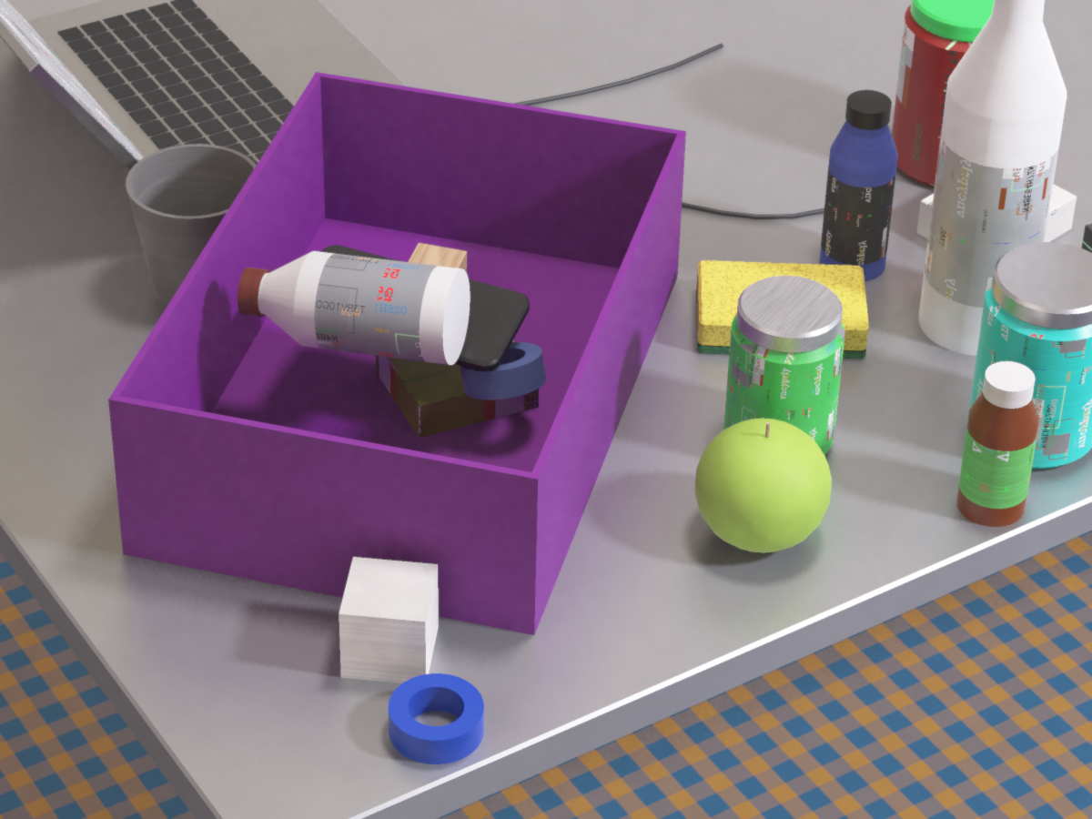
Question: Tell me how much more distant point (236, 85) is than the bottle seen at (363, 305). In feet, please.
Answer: 1.3

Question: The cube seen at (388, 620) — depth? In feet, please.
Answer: 5.4

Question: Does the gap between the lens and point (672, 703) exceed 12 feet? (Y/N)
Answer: N

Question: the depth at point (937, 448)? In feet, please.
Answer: 6.1

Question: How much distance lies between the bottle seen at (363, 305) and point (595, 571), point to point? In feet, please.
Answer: 0.7

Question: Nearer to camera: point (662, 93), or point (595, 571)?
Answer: point (595, 571)

